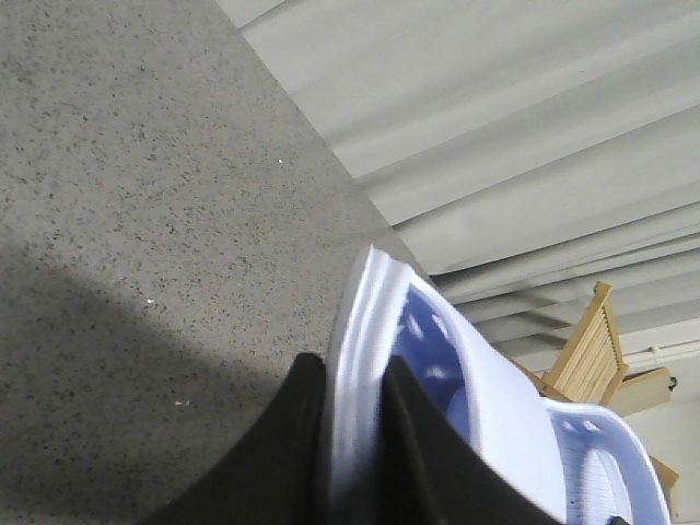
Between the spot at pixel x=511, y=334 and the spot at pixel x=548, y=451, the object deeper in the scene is the spot at pixel x=511, y=334.
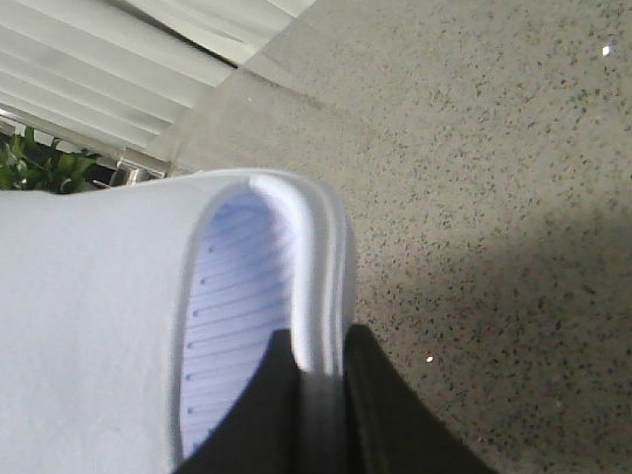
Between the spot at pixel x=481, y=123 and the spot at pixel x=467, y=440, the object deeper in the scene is the spot at pixel x=481, y=123.
